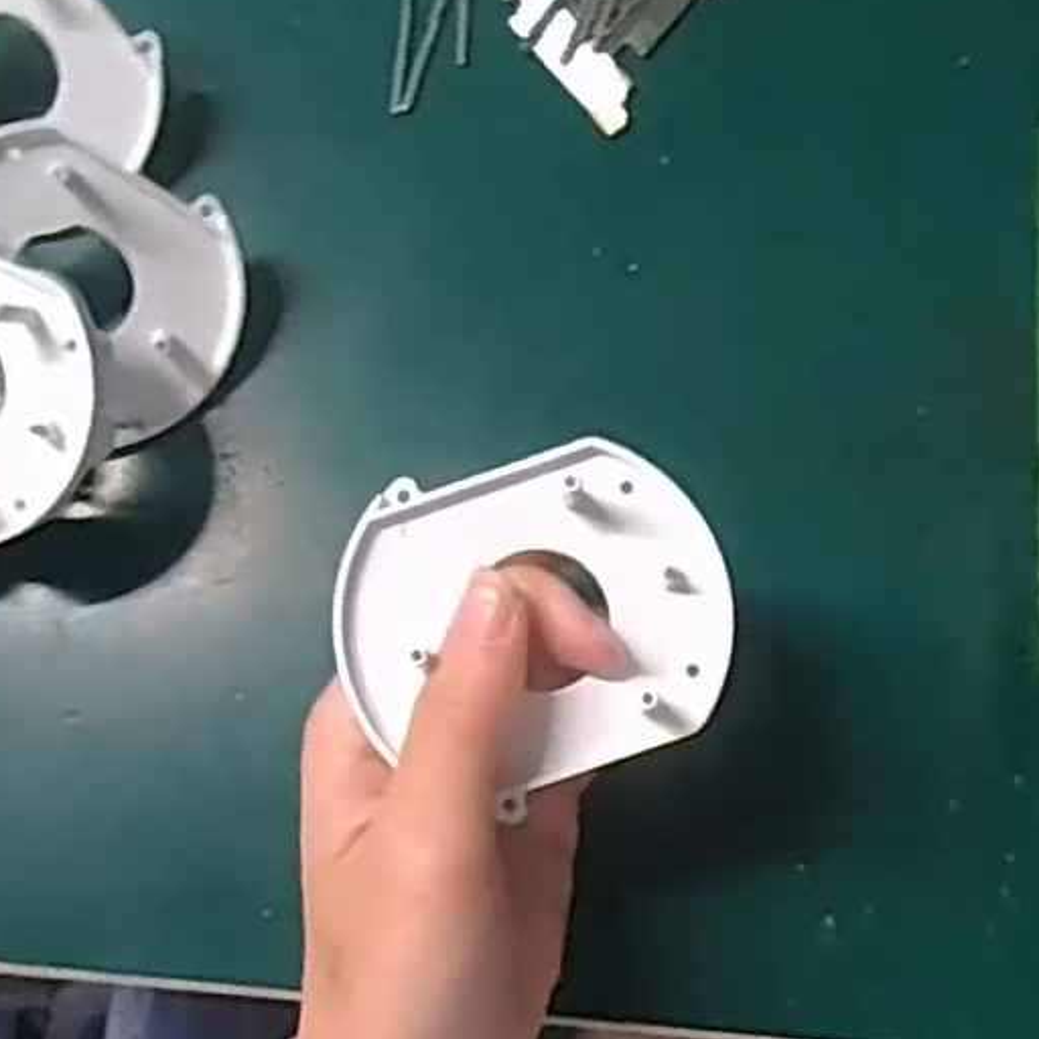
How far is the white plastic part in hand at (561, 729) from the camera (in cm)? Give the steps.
Endpoints: (331, 621), (737, 621)
Actual size ~ 7.4 cm
Apparent size = 737 - 331 = 406 px
Focal length ~ 1300 px
Depth = focal length * actual size / apparent size = 1300 * 7.4 / 406 = 23.7 cm
